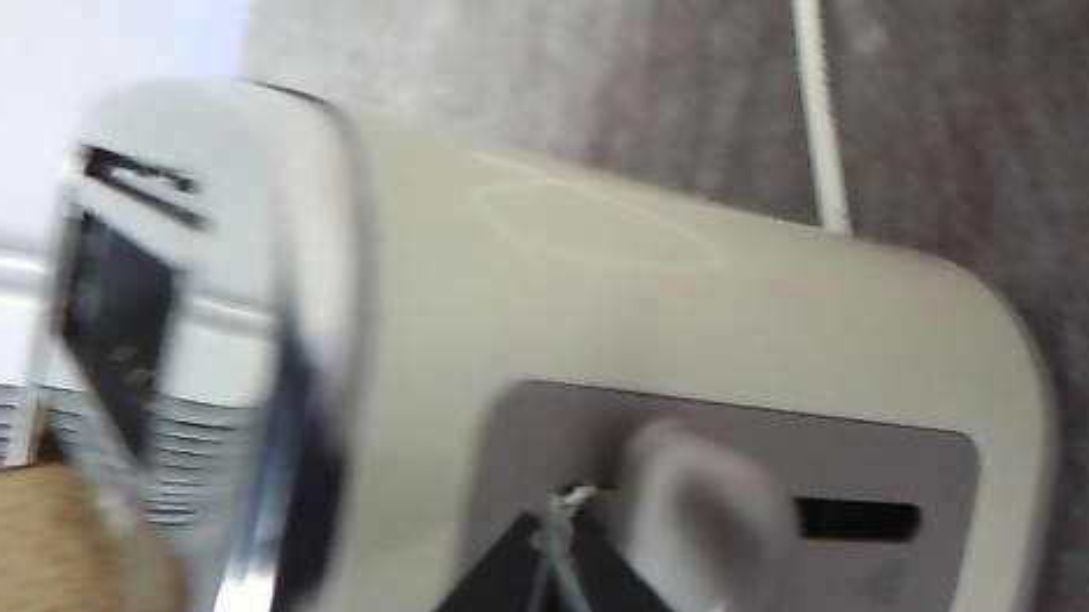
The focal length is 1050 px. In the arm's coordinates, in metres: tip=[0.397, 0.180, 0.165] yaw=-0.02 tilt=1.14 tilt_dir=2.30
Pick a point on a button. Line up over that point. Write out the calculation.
Button: at (699, 524)
Spot straight below the gripper: (652, 545)
Gap right in the picture ≈ 0.006 m
Gap up in the picture ≈ 0.002 m
Picture right, in the arm's axes = (cos(yaw), sin(yaw)) = (cos(-0.02), sin(-0.02)) = (1.000, -0.020)
Picture up, in the arm's axes = (-sin(yaw), cos(yaw)) = (0.020, 1.000)
Move = gap right × picture right + gap up × picture up = 0.006 × (1.000, -0.020) + 0.002 × (0.020, 1.000) = (0.006, 0.002) m
New position = tip + move = (0.397, 0.180) + (0.006, 0.002) = (0.403, 0.182) m
Length of the move = √(0.006² + 0.002²) = 0.006 m
Lined up to begin with (within 0.02 m)? 0.006 < 0.02, so yes
